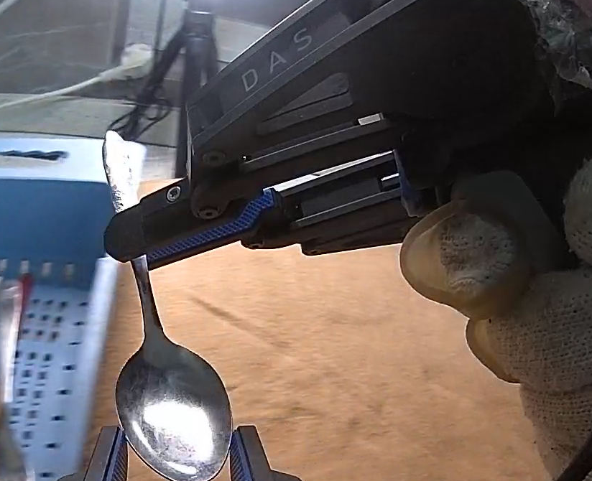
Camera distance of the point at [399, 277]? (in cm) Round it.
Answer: Looks like 38 centimeters.
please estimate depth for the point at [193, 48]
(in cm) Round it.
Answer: The point at [193, 48] sits about 40 centimeters away.
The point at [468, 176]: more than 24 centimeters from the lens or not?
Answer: no
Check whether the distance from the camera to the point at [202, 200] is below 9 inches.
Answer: yes
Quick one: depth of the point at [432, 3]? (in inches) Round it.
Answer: The camera is 3 inches from the point at [432, 3].
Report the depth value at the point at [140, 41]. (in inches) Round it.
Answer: Close to 18 inches.
